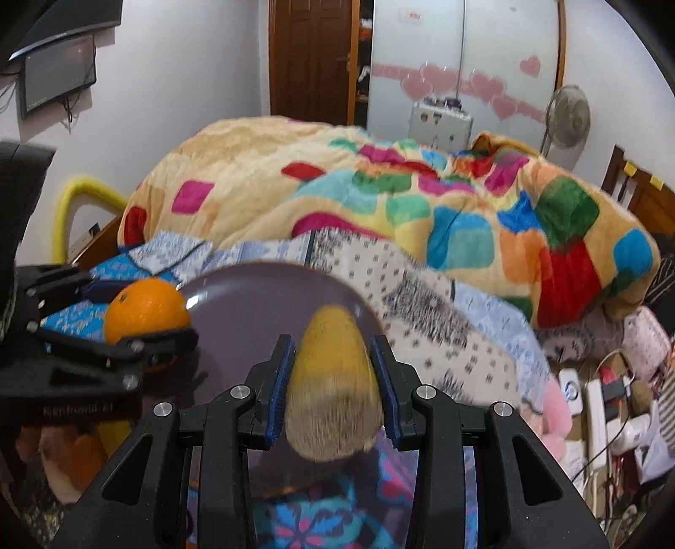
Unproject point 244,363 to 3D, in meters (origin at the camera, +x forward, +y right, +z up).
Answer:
(0.174, -0.061, -0.060)

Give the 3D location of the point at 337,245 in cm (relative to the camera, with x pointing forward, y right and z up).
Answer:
(31.2, 1.0, 4.1)

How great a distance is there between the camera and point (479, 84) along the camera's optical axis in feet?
3.831

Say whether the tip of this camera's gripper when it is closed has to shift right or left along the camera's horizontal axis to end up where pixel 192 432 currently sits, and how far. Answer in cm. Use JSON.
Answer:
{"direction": "left", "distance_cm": 4.2}

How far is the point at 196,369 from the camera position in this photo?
16.6 cm

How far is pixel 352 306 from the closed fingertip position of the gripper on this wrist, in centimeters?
7.5

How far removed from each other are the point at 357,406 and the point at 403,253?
0.885 feet

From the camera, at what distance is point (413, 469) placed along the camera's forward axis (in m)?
0.122

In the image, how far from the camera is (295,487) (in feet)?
0.328

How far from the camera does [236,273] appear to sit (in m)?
0.232

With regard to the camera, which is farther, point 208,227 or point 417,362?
point 208,227

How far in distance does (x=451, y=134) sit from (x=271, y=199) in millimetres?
1302

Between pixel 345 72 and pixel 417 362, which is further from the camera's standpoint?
pixel 345 72

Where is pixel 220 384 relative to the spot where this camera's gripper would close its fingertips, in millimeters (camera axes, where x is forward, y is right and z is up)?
(30, -76, -36)

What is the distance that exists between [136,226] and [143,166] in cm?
95.6

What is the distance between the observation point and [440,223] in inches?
15.28

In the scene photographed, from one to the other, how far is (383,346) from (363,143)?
780 mm

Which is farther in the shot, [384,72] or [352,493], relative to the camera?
[384,72]

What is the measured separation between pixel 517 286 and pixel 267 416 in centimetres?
40.0

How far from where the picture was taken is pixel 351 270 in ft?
0.987

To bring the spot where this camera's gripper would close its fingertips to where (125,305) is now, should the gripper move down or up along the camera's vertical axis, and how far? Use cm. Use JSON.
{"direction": "up", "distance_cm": 2.1}

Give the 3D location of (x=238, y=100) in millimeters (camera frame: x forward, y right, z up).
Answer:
(1782, -792, 1562)

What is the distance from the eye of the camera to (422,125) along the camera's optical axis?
1.248 meters

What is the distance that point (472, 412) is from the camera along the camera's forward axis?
6.8 centimetres

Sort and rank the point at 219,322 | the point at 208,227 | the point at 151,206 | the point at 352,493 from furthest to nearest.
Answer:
the point at 151,206 → the point at 208,227 → the point at 219,322 → the point at 352,493

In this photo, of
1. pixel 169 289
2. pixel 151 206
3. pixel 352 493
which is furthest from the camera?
pixel 151 206

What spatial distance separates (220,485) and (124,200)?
4.876 ft
